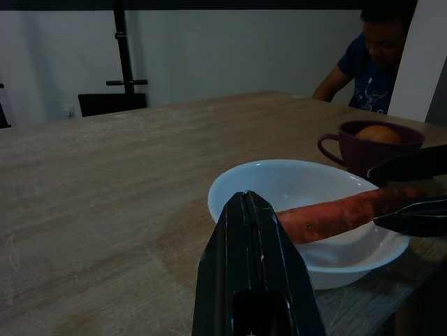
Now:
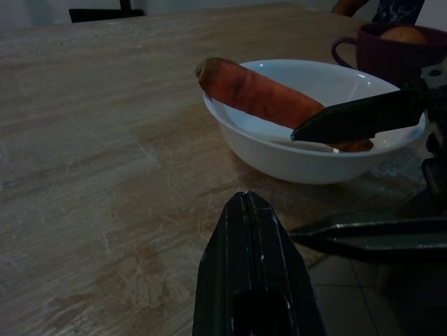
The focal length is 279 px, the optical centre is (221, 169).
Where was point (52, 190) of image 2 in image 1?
[62, 302]
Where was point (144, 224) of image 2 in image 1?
out of view
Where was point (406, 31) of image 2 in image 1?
[380, 130]
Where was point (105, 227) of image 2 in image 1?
out of view
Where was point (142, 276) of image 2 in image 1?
out of view
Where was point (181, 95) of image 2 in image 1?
[183, 191]
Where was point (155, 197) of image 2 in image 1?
[162, 307]
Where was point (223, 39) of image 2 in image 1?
[220, 129]
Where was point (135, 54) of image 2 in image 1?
[140, 147]
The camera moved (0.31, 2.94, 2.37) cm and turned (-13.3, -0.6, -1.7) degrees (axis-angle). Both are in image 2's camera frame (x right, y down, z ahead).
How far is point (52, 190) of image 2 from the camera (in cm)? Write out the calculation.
Match in image 1: (62, 302)
Lens distortion: small
Without the rotation = (62, 302) rotated by (13.3, 0.6, 1.7) degrees = (75, 225)
Shift in y = 225 - 190 = 35 px
Pixels from centre = 225 - 169 = 56 px
Depth = (focal length * move down - pixels from centre * move ahead) / shift = (279 * 2.94 - 56 * 2.37) / 35 = (820.26 - 132.72) / 35 = 687.54 / 35 = 19.6 cm
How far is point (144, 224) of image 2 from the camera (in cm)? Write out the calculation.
Match in image 1: out of view, so can't triangulate
Depth ~ 17.6 cm
